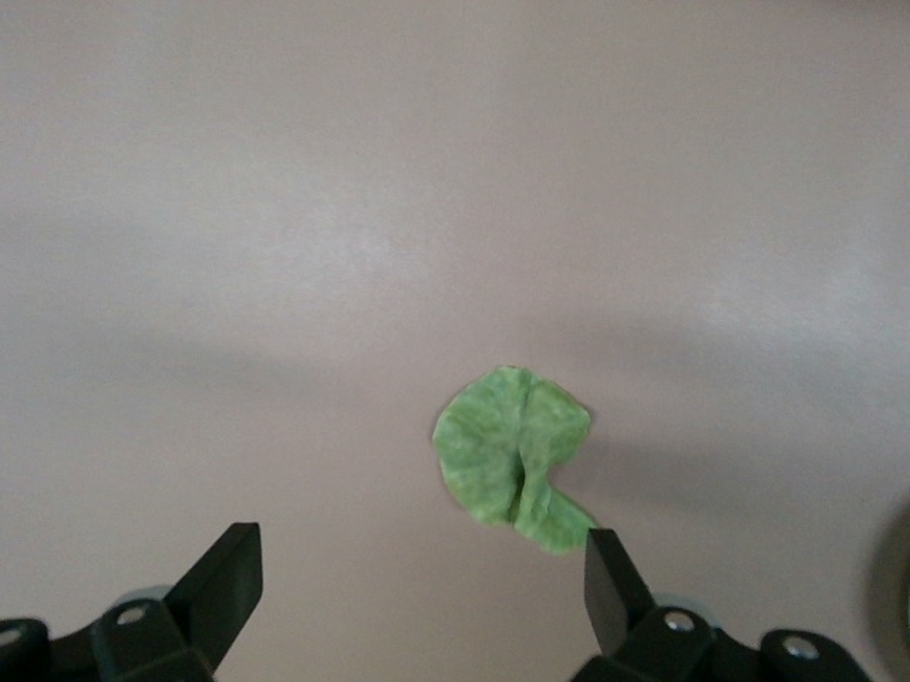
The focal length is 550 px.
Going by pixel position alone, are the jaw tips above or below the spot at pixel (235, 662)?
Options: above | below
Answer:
above
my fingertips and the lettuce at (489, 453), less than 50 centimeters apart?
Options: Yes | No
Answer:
Yes
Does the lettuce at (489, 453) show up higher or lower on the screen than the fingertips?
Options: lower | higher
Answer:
higher
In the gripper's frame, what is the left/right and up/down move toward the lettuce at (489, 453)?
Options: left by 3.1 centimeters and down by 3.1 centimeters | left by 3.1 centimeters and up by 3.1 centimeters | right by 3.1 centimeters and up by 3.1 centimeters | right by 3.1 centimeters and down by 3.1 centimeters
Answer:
right by 3.1 centimeters and down by 3.1 centimeters
